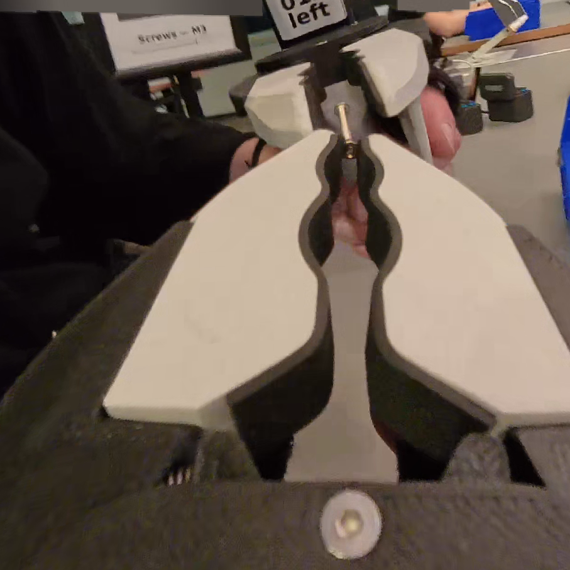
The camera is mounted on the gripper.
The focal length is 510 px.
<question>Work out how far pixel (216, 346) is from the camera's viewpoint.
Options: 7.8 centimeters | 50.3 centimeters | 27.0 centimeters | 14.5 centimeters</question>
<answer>7.8 centimeters</answer>
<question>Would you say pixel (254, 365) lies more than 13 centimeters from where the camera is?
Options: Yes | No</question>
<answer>No</answer>
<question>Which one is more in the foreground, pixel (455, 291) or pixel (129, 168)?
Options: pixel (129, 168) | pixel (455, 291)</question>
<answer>pixel (455, 291)</answer>
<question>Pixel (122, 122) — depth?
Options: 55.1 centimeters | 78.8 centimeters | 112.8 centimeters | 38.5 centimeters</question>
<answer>38.5 centimeters</answer>
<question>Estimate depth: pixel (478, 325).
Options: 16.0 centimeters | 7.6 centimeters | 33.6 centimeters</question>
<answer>7.6 centimeters</answer>
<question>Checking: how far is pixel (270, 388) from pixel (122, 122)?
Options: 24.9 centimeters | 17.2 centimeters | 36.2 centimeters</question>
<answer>36.2 centimeters</answer>
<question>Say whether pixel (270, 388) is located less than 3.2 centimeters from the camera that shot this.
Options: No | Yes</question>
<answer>No</answer>
